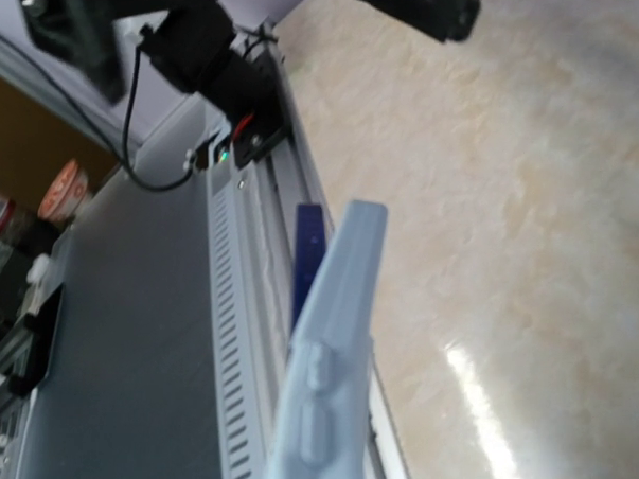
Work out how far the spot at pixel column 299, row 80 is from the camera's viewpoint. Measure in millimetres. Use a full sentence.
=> The distance between the lens and the spot at pixel column 299, row 80 is 559mm.
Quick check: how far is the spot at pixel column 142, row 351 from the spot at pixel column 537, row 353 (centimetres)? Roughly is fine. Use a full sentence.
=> A straight line from the spot at pixel column 142, row 351 to the spot at pixel column 537, row 353 would be 37cm long.
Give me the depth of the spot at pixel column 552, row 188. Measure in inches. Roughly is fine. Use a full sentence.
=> From the viewpoint of this photo, the spot at pixel column 552, row 188 is 11in away.
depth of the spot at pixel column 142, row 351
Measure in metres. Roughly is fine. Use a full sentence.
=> The distance between the lens and the spot at pixel column 142, row 351 is 0.48m.
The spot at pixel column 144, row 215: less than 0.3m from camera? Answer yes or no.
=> no
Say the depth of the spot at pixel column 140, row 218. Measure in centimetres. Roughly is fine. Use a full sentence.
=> In camera coordinates, the spot at pixel column 140, row 218 has a depth of 66cm.
